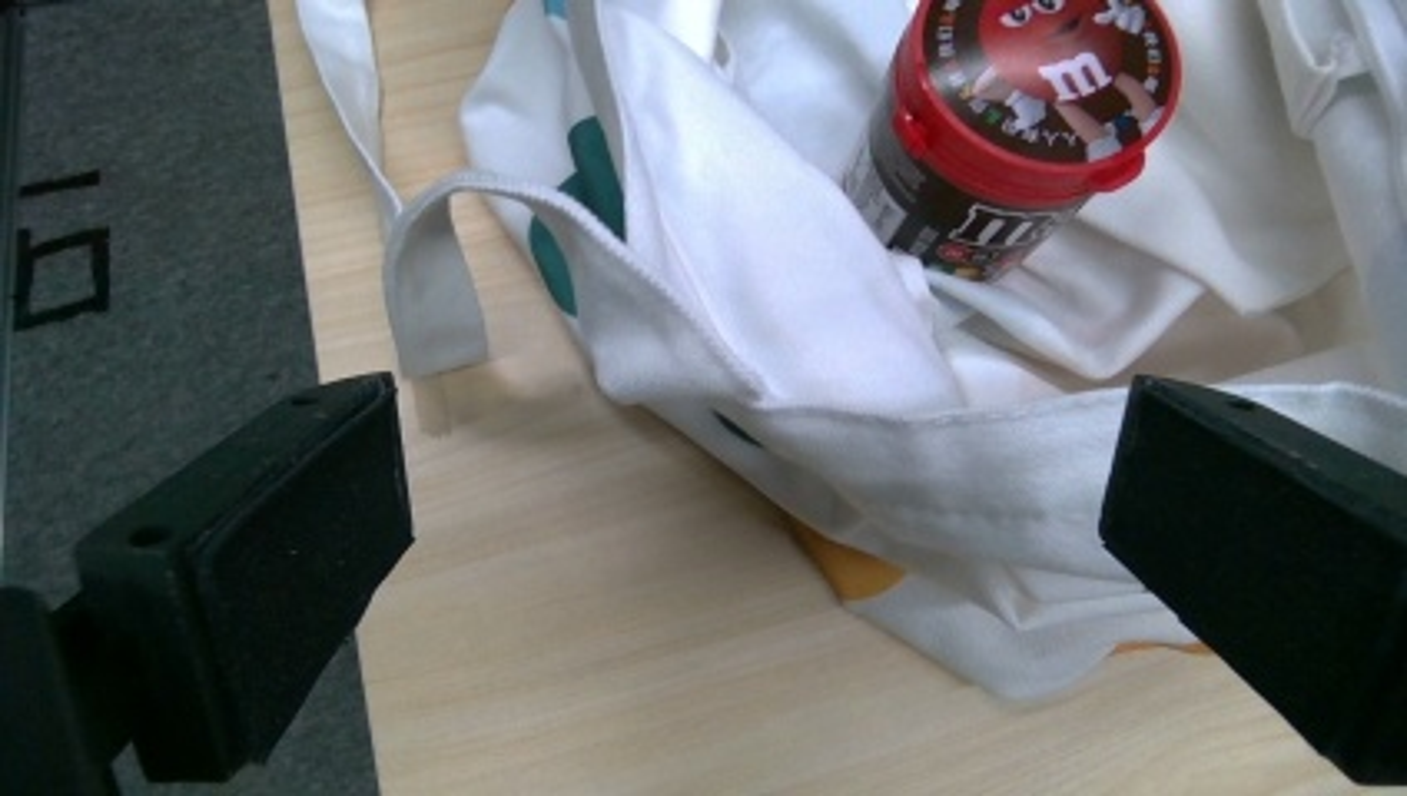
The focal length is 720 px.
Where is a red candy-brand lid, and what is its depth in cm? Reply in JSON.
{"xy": [1036, 81], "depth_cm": 16.4}
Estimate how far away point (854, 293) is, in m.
0.164
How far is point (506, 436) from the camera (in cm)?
22.2
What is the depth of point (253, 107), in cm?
100.3
